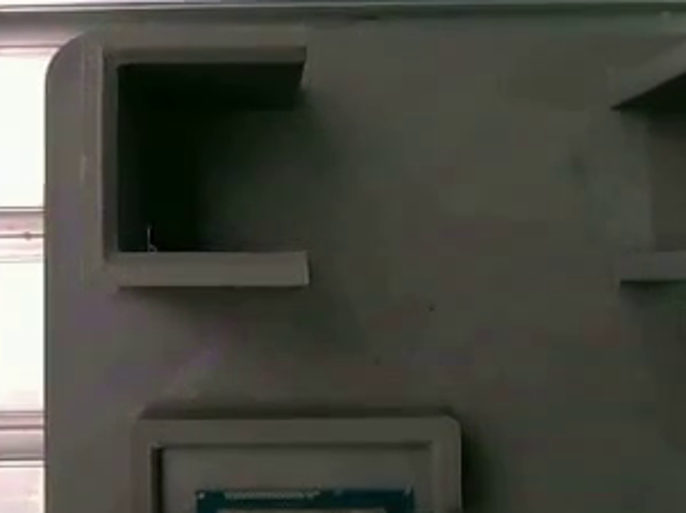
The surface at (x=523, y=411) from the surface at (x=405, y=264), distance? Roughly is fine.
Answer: 36mm
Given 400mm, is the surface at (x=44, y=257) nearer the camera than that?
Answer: yes
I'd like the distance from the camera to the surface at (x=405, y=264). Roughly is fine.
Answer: 172mm
